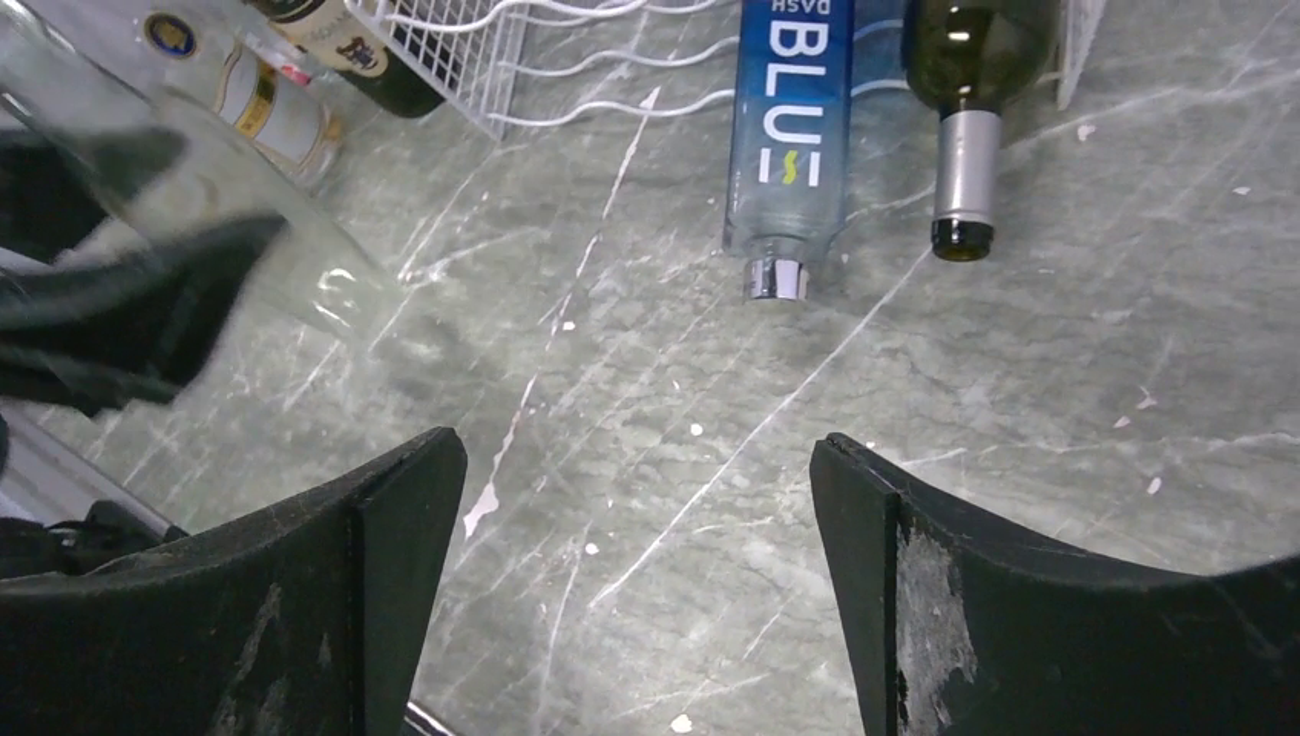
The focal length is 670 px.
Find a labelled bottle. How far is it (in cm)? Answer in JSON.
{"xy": [213, 69], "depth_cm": 44.8}
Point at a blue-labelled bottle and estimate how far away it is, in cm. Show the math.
Position in the image: (787, 187)
Edges: (732, 145), (848, 152)
Size in pixels = sqrt((848 - 732)**2 + (152 - 145)**2) = 116 px
True size ~ 5.9 cm
Depth = focal length * true size / size in pixels = 670 * 5.9 / 116 = 34.1 cm
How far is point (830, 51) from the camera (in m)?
0.342
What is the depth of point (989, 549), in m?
0.079
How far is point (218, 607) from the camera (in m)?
0.069
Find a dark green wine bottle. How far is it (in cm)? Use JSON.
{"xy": [977, 42], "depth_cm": 32.1}
